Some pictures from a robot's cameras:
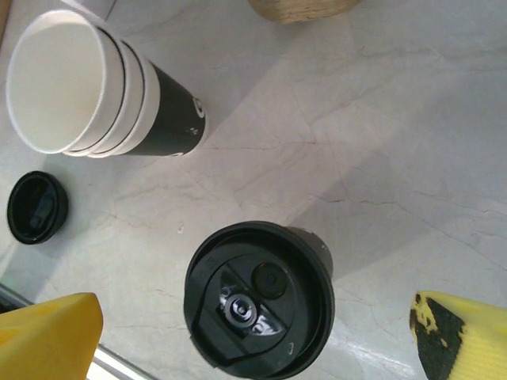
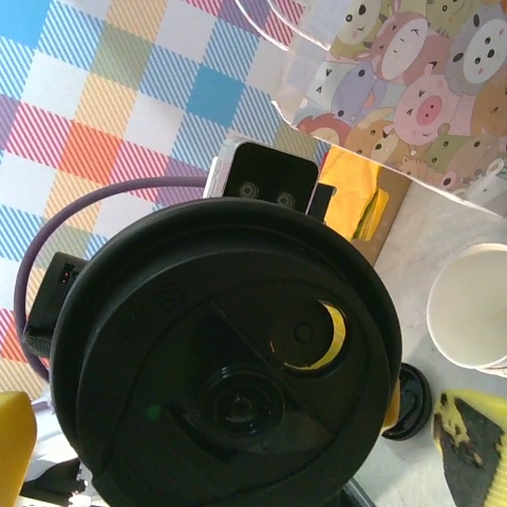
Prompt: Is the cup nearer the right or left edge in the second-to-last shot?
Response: left

